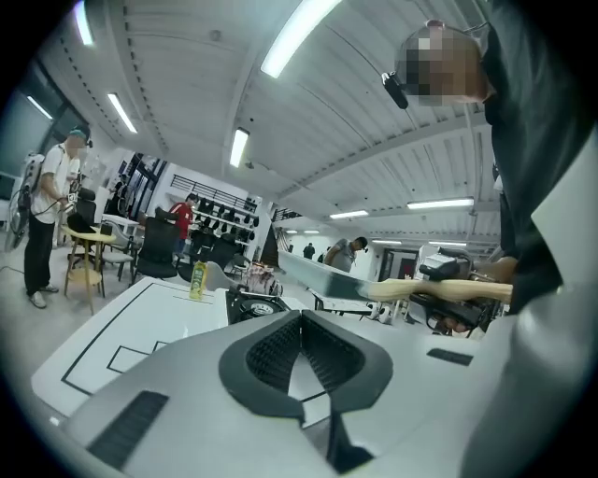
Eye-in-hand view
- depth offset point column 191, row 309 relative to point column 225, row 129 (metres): -1.55
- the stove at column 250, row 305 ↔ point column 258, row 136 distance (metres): 2.68
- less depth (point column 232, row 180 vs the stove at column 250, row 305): stove at column 250, row 305
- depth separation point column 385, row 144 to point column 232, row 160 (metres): 0.83
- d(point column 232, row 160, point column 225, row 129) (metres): 0.58
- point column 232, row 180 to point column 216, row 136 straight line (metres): 1.71
